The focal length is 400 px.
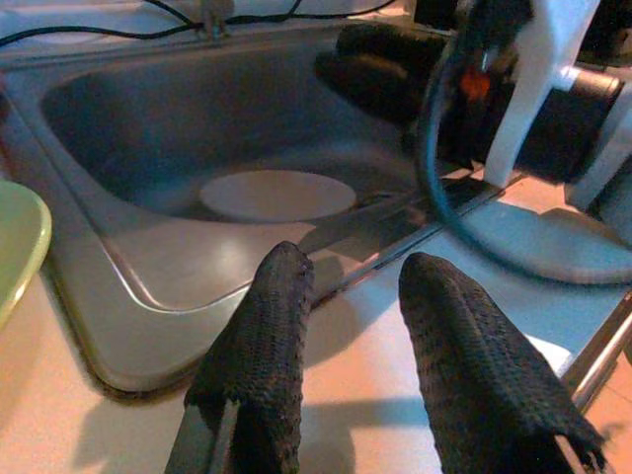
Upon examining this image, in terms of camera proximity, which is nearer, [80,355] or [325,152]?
[80,355]

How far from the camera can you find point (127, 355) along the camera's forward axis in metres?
0.115

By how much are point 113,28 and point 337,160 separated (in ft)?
1.056

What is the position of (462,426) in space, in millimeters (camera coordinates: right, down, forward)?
(22, 28, 62)

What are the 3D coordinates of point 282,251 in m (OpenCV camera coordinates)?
(-0.009, 0.003, 0.095)

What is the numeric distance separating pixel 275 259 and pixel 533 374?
0.054m

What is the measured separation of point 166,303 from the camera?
0.130 metres

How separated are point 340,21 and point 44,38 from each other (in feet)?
1.282

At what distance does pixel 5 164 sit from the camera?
22.2 cm

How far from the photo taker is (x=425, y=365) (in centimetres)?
7.7

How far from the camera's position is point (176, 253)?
0.503ft

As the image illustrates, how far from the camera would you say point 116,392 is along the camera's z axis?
0.113 m

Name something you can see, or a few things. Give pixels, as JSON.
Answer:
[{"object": "pale round plate", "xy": [277, 194]}]

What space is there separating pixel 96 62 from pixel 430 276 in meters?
0.432

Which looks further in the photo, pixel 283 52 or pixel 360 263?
pixel 283 52

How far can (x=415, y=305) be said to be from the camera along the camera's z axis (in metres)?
0.085

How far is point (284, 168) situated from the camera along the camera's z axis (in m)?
0.554

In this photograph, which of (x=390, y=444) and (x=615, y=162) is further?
(x=615, y=162)
